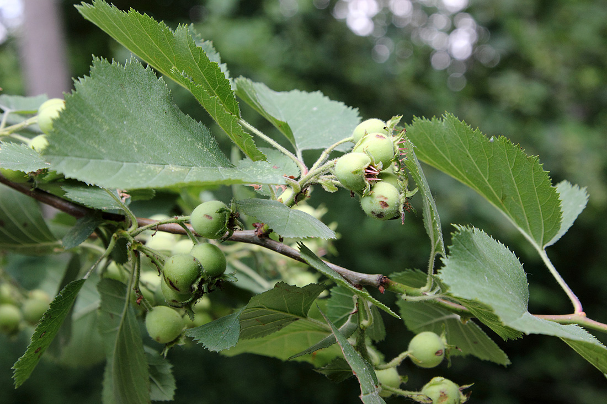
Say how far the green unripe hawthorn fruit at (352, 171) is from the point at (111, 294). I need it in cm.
I get 12.1 cm.
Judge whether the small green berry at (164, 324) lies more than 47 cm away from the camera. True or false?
False.
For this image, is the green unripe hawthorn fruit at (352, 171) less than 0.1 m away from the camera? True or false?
False.
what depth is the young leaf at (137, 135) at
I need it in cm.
19.3 cm or so.
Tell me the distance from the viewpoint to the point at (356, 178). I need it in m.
0.208 m, roughly.
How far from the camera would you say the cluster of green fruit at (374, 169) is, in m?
The cluster of green fruit at (374, 169) sits about 0.212 m away.
